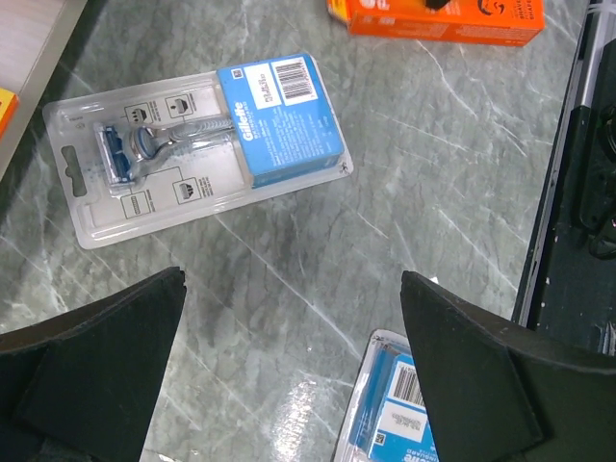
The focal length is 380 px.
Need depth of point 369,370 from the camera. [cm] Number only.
26.6
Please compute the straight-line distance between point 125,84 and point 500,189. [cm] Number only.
30.6
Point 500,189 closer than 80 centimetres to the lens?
yes
